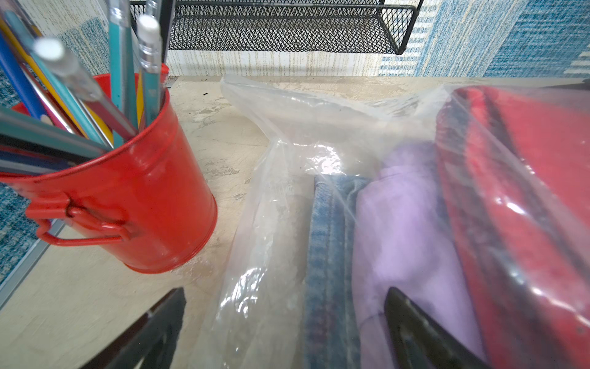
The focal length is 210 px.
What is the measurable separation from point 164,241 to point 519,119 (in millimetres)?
228

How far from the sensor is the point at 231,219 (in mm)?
202

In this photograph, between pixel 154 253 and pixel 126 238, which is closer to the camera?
pixel 126 238

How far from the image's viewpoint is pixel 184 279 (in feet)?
0.555

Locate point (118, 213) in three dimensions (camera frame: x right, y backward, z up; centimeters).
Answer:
(-9.3, -11.5, -1.8)

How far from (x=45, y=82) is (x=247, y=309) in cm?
16.5

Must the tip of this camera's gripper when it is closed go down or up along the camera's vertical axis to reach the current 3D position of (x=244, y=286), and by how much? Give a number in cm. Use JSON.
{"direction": "down", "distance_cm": 2.8}

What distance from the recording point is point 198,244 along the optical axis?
0.178m

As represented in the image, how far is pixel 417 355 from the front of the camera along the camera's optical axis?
76mm

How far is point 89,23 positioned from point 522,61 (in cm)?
70.4

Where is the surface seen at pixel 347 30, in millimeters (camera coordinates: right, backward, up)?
(96, -318, 216)

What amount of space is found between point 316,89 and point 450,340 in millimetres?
354

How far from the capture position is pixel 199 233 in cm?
17.5

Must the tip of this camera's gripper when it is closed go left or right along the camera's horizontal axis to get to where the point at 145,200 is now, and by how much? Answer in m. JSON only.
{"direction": "left", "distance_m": 0.081}

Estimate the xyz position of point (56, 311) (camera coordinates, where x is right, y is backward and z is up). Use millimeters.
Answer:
(-172, -155, -94)

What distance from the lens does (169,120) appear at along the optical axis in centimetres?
12.0

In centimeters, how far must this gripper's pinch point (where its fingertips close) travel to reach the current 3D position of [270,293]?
7.3

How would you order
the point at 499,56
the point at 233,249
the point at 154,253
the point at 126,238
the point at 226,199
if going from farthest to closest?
the point at 499,56, the point at 226,199, the point at 233,249, the point at 154,253, the point at 126,238

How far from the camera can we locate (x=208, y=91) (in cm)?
35.8

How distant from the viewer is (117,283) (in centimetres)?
16.7

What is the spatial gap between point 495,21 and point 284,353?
52.2cm

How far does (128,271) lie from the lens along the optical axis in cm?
17.3

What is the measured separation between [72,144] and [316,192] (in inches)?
6.19

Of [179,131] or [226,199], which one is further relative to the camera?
[226,199]

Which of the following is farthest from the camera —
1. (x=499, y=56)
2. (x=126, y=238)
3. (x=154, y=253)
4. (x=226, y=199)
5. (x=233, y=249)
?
(x=499, y=56)

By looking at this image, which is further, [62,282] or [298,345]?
[62,282]

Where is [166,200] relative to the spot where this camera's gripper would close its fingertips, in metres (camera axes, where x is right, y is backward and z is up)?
(-0.075, -0.036, 0.038)
